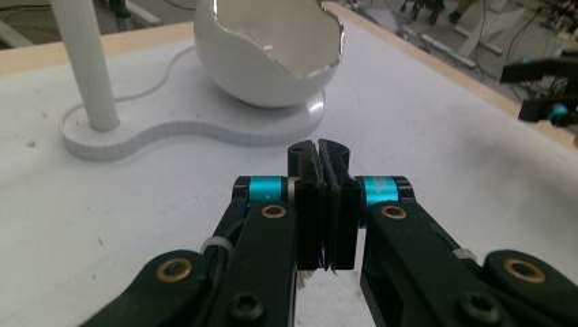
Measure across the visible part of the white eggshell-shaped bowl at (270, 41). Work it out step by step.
True span ≈ 12.8 cm
Edges: (198, 53), (341, 53)
Apparent span = 341 − 198 = 143 px
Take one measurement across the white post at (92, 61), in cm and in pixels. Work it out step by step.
True span ≈ 2.0 cm
Edges: (72, 67), (104, 58)
Apparent span = √((104 − 72)² + (67 − 58)²) = 33 px
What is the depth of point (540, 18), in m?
3.62
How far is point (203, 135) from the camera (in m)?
0.26
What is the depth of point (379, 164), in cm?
29.7
